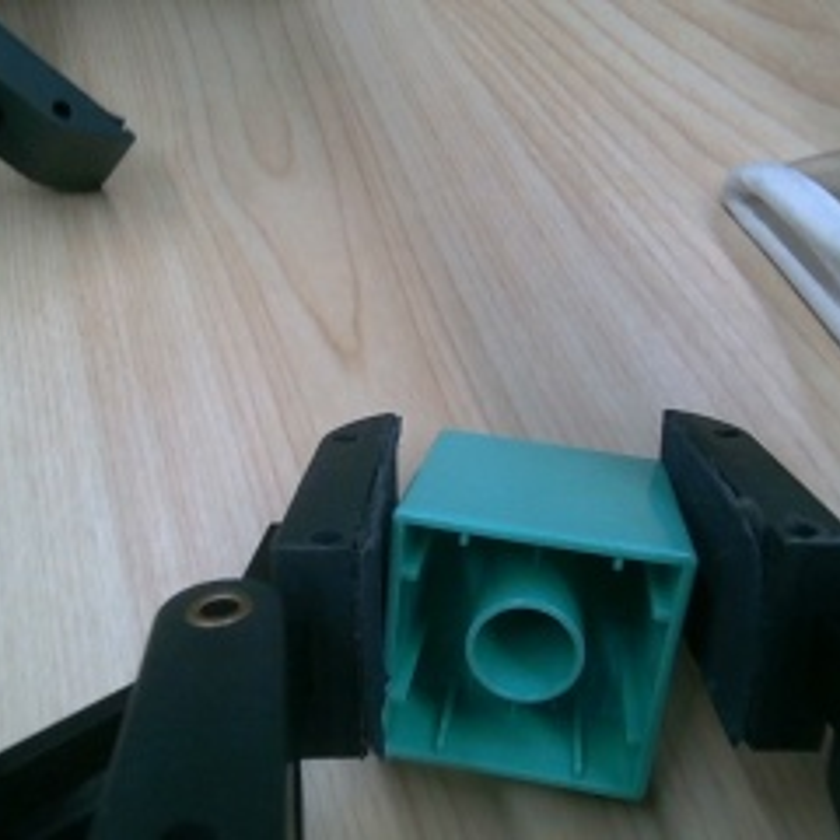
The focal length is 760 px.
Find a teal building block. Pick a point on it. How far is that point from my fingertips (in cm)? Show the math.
Where the fingertips would meet: pixel (527, 465), depth ~ 11.2 cm
Teal building block: pixel (498, 533), depth ~ 7.3 cm
Forward = object depth - fingertip depth = 7.3 - 11.2 = -3.9 cm
Right of the fingertips ~ -0.6 cm
Down from the fingertips ~ 0.4 cm
Distance = sqrt(forward**2 + right**2 + down**2) = sqrt((-3.9)**2 + (-0.6)**2 + 0.4**2) = 4.0 cm
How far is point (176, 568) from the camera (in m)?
0.109
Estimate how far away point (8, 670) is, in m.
0.102
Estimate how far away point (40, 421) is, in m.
0.122
